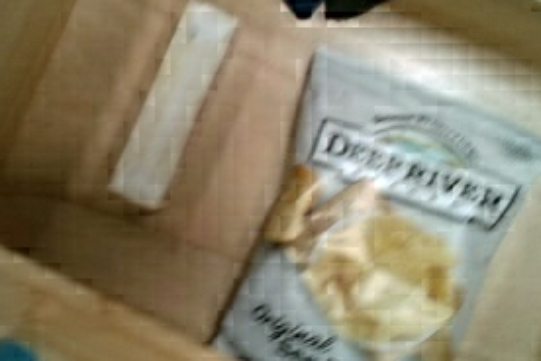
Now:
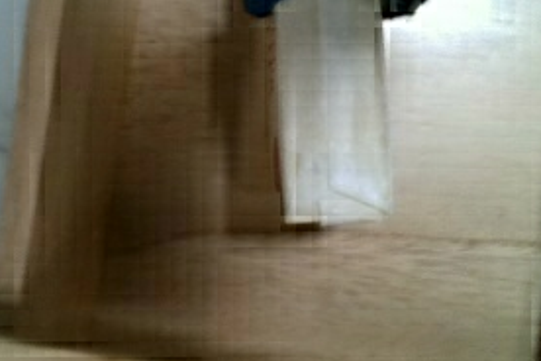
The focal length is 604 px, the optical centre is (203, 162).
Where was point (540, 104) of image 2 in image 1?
[256, 177]
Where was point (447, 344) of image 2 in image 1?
[165, 299]
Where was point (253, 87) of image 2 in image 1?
[101, 120]
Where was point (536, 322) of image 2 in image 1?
[217, 301]
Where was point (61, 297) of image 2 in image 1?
out of view
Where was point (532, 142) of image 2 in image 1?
[245, 197]
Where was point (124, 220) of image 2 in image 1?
[6, 175]
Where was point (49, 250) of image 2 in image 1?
out of view
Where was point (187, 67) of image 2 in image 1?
[68, 98]
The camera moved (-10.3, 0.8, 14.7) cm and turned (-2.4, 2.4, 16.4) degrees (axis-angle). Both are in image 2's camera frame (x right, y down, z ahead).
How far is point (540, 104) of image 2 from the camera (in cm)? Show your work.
In image 1: (256, 177)
Lens distortion: small
Corrected for the turn = (256, 177) rotated by (2.4, -2.4, -16.4) degrees = (229, 140)
Parallax in x = 229 - 540 = -311 px
Pixels from centre = 229 - 203 = 26 px
Depth = (focal length · move right - pixels from centre · move ahead) / parallax = (604 · (-10.3) - 26 · 14.7) / (-311) = (-6221.2 - 382.2) / (-311) = -6603.4 / (-311) = 21.2 cm
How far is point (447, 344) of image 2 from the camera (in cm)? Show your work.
In image 1: (165, 299)
Lens distortion: small
Corrected for the turn = (165, 299) rotated by (2.4, -2.4, -16.4) degrees = (177, 282)
Parallax in x = 177 - 447 = -270 px
Pixels from centre = 177 - 203 = -26 px
Depth = (focal length · move right - pixels from centre · move ahead) / parallax = (604 · (-10.3) - (-26) · 14.7) / (-270) = (-6221.2 - (-382.2)) / (-270) = -5839 / (-270) = 21.6 cm
